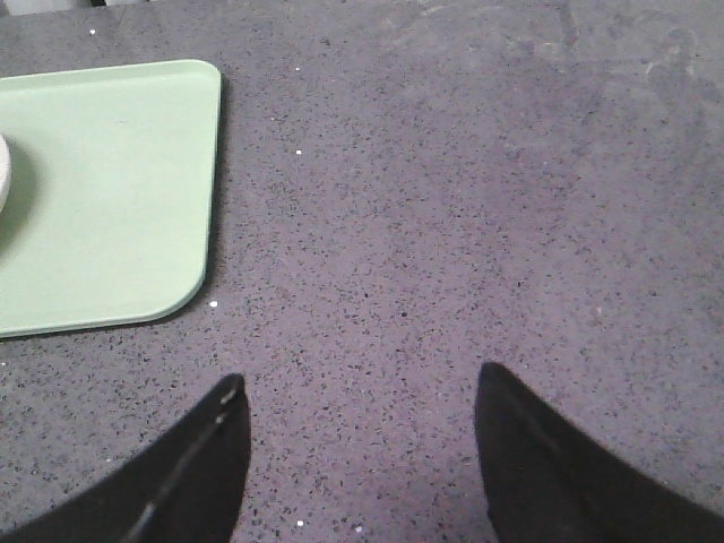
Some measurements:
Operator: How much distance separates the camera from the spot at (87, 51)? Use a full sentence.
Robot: The estimated depth of the spot at (87, 51) from the camera is 53 cm.
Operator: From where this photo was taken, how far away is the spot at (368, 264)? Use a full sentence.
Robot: The estimated depth of the spot at (368, 264) from the camera is 36 cm.
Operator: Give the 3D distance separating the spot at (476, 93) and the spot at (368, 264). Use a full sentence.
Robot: The vector from the spot at (476, 93) to the spot at (368, 264) has a length of 20 cm.
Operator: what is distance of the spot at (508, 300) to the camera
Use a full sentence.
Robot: In camera coordinates, the spot at (508, 300) has a depth of 34 cm.
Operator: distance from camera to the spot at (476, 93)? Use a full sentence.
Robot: From the lens, the spot at (476, 93) is about 46 cm away.
